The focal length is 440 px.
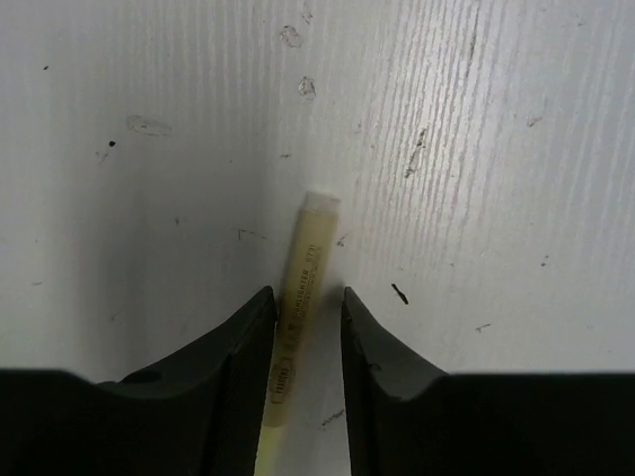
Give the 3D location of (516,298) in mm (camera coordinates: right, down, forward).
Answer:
(69, 21, 150)

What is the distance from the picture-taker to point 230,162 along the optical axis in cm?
14.2

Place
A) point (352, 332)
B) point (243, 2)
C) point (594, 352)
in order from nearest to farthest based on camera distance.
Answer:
point (352, 332)
point (243, 2)
point (594, 352)

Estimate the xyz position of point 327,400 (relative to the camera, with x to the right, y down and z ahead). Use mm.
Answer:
(4, 59, 159)

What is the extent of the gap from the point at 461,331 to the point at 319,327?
0.050m

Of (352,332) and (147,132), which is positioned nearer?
(352,332)

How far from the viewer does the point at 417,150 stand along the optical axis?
0.141 meters

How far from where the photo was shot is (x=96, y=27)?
13.5cm

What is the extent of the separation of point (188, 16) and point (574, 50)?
4.65 inches

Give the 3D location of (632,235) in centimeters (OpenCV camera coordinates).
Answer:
(10.6, -0.1, 14.6)

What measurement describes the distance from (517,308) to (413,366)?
0.282 feet

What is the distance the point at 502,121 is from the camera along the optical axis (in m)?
0.139

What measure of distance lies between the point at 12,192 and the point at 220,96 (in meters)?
0.076

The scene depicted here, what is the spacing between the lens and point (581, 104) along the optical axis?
0.451 ft

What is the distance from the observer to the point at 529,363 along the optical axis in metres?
0.155

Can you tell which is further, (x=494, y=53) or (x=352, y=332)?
(x=494, y=53)

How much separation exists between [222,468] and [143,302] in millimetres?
84

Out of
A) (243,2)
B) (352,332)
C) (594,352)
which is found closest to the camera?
(352,332)

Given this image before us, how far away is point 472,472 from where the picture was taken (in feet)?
0.104

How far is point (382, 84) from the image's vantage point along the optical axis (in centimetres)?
13.7

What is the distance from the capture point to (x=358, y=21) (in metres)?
0.134

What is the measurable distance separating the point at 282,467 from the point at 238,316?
0.083m
